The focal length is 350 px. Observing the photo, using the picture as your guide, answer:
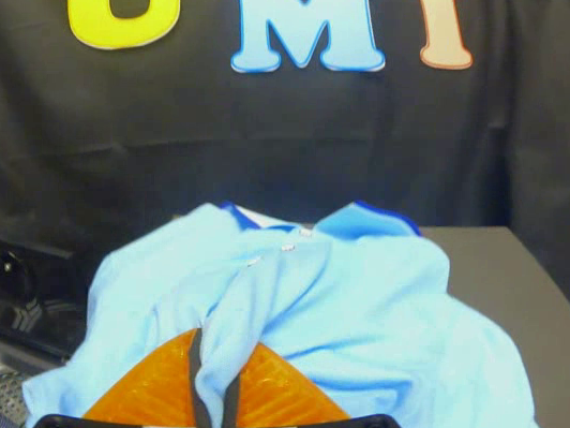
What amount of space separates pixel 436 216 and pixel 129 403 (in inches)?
39.43

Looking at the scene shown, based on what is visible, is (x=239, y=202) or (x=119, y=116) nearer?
(x=119, y=116)

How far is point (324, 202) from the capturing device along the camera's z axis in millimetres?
913

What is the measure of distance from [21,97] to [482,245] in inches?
38.38

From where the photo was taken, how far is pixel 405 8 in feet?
2.212

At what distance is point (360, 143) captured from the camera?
2.755 ft

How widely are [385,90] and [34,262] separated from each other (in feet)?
2.635

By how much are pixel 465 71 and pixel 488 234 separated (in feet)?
2.080

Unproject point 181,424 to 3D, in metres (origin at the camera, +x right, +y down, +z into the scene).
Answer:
(-0.025, 0.066, 0.076)

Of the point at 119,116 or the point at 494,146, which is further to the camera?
the point at 494,146

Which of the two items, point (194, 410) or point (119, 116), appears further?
point (119, 116)

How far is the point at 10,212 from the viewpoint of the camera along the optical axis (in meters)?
0.735

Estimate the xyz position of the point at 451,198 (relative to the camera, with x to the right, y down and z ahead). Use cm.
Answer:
(48.3, -4.3, 93.2)

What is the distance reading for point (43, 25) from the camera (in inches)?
22.59

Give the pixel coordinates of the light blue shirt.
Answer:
(343, 311)

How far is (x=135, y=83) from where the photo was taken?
719 mm

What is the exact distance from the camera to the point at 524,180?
29.65 inches

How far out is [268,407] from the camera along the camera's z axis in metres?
0.089
